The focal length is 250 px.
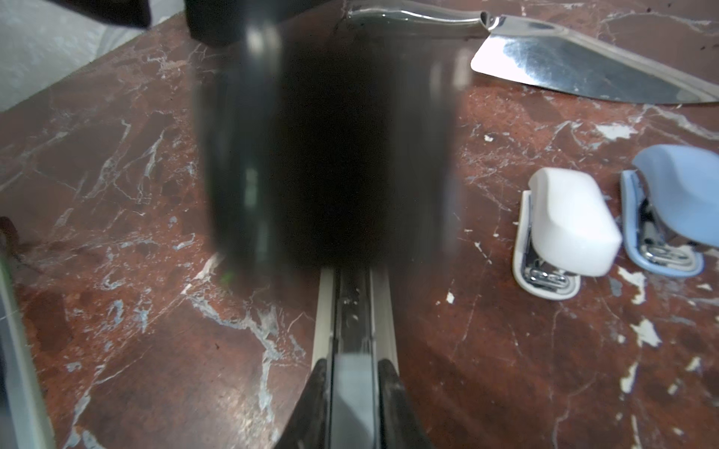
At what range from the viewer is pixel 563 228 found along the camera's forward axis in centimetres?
10.3

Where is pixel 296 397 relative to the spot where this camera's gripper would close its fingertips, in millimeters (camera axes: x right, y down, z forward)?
(-25, 25, 25)

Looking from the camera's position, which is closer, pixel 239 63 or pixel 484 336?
pixel 484 336

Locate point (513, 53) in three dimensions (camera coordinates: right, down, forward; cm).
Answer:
(12.6, -12.5, 19.5)

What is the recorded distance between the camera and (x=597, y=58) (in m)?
0.182

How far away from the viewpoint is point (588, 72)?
0.183 meters

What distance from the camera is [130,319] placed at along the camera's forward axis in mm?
153

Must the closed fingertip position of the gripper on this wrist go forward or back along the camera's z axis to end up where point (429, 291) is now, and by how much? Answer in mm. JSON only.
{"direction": "forward", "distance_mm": 41}

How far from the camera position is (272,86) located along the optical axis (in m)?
0.251

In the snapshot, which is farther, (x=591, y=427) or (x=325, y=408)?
(x=591, y=427)

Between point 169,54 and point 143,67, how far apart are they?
0.112 feet

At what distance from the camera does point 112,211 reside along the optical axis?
200mm

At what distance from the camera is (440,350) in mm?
122

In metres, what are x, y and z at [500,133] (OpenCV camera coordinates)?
(0.108, -0.063, 0.181)

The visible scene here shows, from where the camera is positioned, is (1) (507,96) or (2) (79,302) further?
(1) (507,96)

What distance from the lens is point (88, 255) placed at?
18.2cm

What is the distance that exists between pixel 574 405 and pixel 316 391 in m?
0.110

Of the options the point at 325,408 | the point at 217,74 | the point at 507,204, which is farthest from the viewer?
the point at 217,74

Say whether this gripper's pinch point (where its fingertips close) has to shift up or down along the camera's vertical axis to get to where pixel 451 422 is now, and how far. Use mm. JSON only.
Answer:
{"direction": "down", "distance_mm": 28}

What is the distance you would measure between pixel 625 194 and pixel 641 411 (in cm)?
10.1

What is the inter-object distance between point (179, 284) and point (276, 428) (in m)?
0.101

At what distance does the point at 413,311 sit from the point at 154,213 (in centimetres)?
19.8

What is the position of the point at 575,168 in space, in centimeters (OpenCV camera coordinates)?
(14.2, -3.4, 15.9)

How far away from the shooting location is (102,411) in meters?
0.131

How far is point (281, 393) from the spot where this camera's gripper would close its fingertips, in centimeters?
4.9

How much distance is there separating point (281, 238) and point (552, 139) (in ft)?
0.633

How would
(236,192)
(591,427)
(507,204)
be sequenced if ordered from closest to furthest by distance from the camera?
(591,427) → (507,204) → (236,192)
